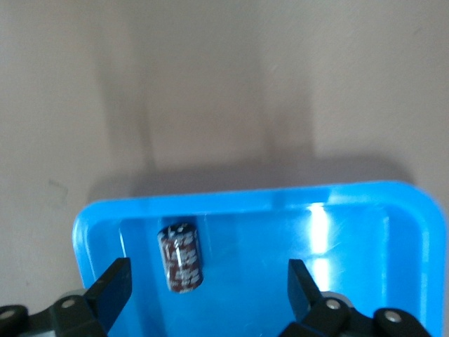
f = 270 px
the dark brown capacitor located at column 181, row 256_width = 2.8 centimeters
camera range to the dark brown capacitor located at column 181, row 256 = 20.4 centimeters
